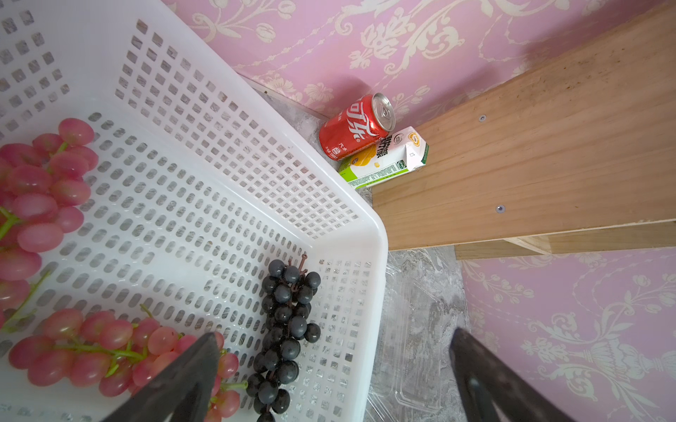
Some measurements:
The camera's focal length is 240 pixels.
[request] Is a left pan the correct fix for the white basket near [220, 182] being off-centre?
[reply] yes
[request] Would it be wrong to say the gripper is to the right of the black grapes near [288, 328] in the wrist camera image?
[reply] no
